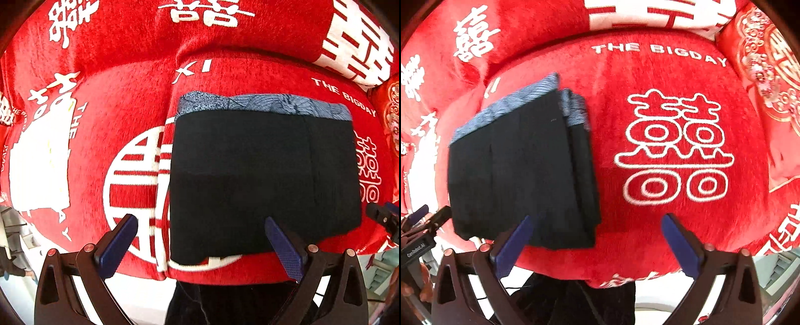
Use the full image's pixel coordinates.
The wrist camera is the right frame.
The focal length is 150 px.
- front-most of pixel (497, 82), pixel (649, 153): Pixel (649, 153).
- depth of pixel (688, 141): 187 millimeters.
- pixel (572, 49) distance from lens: 245 millimeters.
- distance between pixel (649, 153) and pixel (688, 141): 62 millimeters.
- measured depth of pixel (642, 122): 204 millimeters.
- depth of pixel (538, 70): 253 millimeters.
